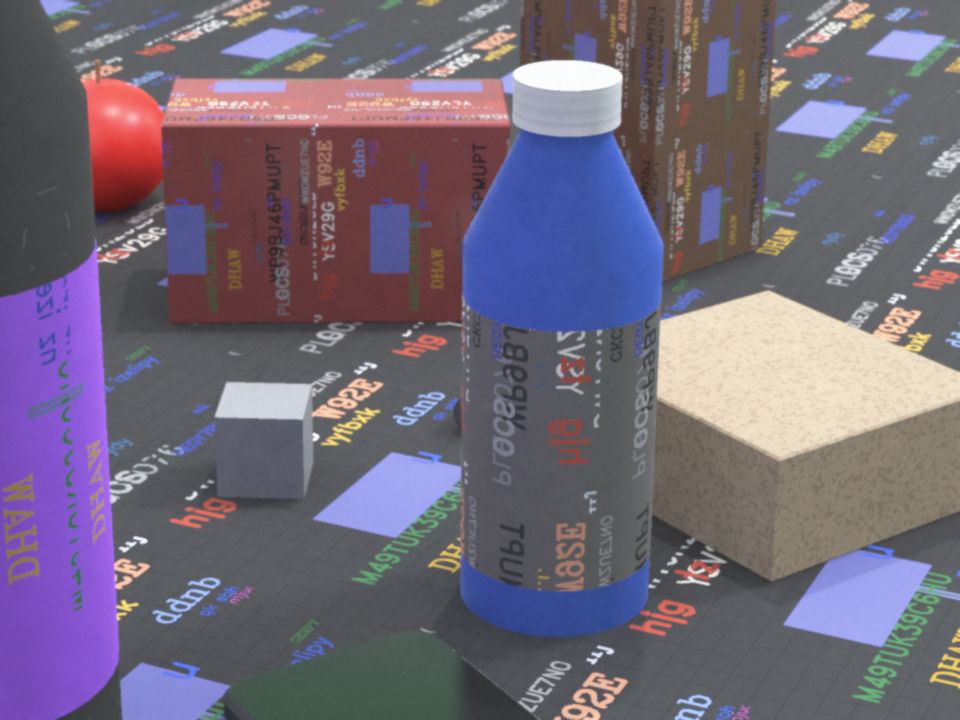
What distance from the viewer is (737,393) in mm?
741

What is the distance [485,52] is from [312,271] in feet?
1.332

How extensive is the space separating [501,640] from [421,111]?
277mm

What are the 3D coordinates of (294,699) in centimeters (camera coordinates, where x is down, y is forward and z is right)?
(9.2, 63.1, -5.0)

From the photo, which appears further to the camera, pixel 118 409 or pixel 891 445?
pixel 118 409

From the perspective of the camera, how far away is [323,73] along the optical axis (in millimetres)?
1232

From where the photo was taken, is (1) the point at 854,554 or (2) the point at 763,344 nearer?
(1) the point at 854,554

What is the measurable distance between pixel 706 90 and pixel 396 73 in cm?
33.2

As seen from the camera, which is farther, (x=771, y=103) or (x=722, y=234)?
(x=771, y=103)

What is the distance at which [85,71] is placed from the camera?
1230mm

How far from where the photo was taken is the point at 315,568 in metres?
0.719

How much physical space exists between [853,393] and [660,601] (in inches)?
3.86

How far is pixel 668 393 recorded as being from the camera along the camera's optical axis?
74.0cm

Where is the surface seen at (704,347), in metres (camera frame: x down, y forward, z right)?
(-0.004, 0.776, 0.075)

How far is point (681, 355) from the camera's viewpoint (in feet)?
2.525

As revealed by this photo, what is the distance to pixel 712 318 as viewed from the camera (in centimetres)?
80.0

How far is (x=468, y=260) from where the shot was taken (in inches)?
25.85
